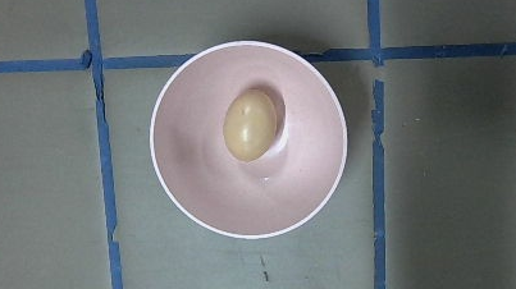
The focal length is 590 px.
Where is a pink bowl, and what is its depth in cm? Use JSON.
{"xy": [256, 198], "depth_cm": 50.3}
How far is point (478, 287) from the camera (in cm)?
52.6
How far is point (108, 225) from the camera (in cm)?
53.3
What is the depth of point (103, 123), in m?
0.517
